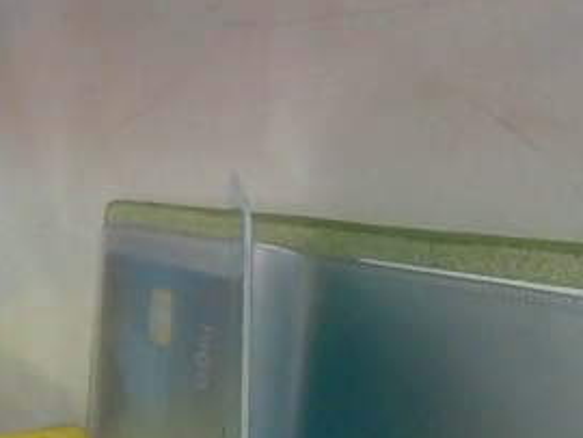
the point at (560, 229) vs the point at (238, 208) farther: The point at (238, 208)
depth of the point at (109, 76): 0.21 metres
depth of the point at (348, 404): 0.13 metres
the point at (484, 9) compared to the point at (72, 359), nearer: The point at (484, 9)
range to the point at (579, 324): 0.11 metres
Distance (the point at (484, 9), the point at (72, 359)): 0.14 metres
distance the point at (238, 208) to the point at (109, 76): 0.07 metres
